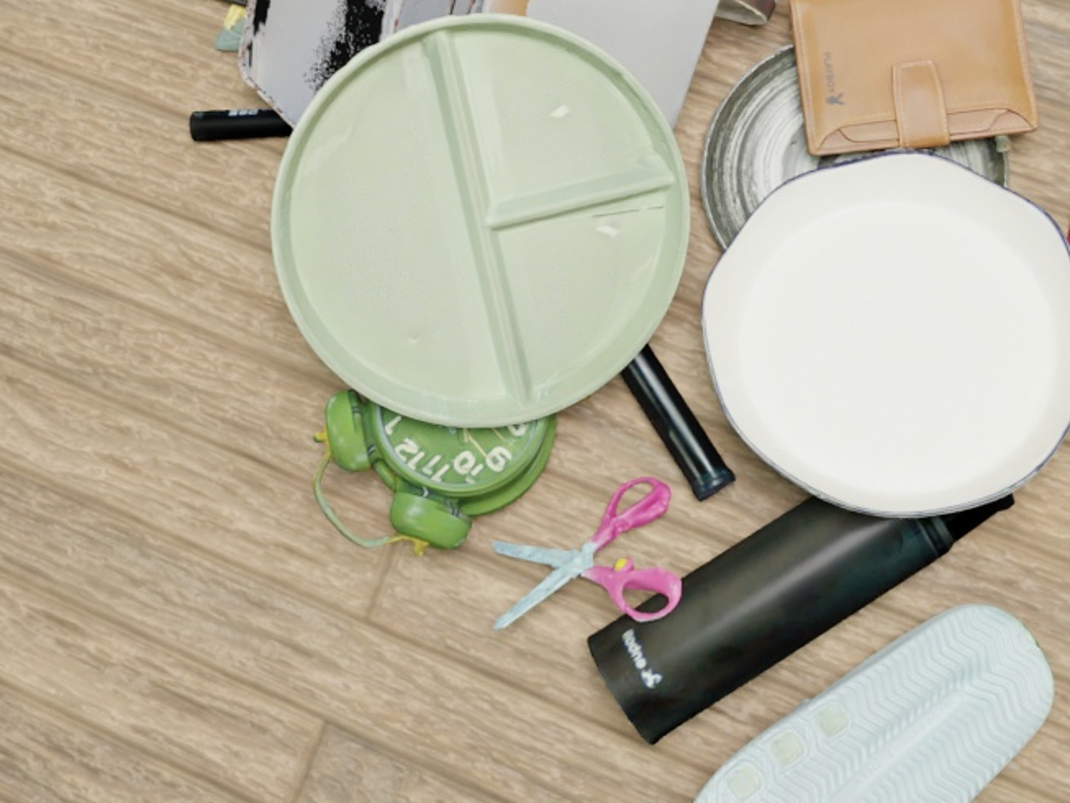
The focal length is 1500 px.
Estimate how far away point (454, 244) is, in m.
0.810
